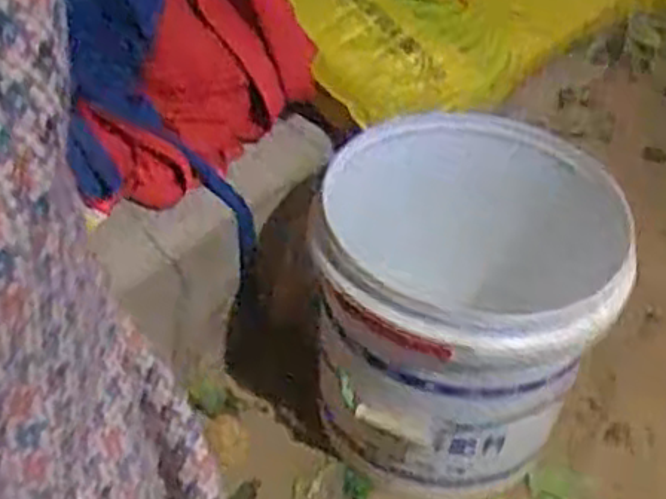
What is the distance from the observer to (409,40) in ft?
2.895

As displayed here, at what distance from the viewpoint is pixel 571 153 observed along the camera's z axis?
841 mm

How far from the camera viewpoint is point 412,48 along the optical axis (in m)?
0.884

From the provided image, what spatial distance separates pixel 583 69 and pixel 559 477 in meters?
0.571

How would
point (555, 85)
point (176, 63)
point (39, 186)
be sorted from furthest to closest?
point (555, 85) → point (176, 63) → point (39, 186)

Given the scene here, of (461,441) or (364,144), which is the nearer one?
(461,441)

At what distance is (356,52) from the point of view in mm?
887

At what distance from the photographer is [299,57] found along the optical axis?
893 millimetres

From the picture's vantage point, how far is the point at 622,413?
93.9 cm

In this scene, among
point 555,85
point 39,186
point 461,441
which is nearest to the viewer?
point 39,186

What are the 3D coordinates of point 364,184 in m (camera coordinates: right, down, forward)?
(0.030, -0.061, 0.925)

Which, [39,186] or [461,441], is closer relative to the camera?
[39,186]

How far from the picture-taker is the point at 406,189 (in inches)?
36.11

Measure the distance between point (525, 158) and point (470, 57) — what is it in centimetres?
12.9

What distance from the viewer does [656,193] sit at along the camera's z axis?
123.7 cm

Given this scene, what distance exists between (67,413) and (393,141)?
67.1 centimetres

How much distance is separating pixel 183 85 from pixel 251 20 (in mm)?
87

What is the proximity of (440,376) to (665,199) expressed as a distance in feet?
2.020

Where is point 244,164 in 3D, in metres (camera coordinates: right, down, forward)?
(-0.080, -0.078, 0.890)

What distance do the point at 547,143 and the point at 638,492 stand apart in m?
0.344

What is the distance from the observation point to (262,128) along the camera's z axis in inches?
35.38

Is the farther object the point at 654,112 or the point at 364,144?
the point at 654,112

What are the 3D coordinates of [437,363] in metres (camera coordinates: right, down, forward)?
(0.078, 0.085, 0.731)
